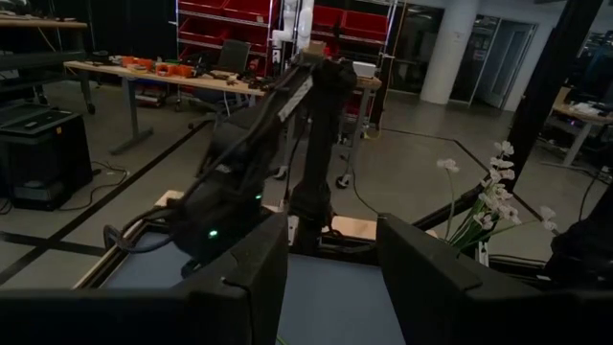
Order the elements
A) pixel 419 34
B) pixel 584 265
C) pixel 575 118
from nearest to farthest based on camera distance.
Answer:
pixel 584 265 < pixel 575 118 < pixel 419 34

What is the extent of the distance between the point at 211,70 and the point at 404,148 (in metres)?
2.593

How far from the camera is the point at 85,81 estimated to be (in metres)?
3.498

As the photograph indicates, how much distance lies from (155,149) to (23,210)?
3.987 ft

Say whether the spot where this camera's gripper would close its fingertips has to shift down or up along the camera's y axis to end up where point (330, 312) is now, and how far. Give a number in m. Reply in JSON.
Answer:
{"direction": "down", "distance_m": 0.235}

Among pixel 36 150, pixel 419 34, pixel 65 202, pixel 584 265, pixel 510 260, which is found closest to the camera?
pixel 584 265

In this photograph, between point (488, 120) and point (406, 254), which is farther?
point (488, 120)

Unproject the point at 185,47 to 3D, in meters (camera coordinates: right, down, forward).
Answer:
(-1.430, -1.481, 3.572)

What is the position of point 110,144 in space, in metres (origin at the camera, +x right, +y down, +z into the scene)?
(-1.953, -0.306, 3.032)

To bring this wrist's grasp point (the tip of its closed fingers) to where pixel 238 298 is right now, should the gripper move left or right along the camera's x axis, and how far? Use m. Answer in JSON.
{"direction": "left", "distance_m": 0.022}

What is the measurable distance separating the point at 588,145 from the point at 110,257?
243.99 inches

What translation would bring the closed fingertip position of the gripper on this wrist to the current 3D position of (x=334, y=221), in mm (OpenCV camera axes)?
(59, 105, 720)

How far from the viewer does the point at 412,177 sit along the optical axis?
10.801 feet

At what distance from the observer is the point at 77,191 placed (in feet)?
7.395

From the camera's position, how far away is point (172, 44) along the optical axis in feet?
11.863

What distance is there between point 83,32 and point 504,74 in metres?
6.444

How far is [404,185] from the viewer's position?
10.139 feet

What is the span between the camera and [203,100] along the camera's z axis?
3.546 m

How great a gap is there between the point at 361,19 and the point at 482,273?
161.40 inches

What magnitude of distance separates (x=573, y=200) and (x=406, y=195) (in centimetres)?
204.0

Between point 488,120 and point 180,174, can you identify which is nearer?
point 180,174

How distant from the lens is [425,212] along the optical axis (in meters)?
2.670

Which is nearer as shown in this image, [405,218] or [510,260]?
[510,260]

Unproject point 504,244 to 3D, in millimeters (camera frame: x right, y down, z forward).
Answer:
(1555, 553, 2444)

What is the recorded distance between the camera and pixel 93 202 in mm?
2163

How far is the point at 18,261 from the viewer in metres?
1.624

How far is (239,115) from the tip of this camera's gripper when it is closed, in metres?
0.326
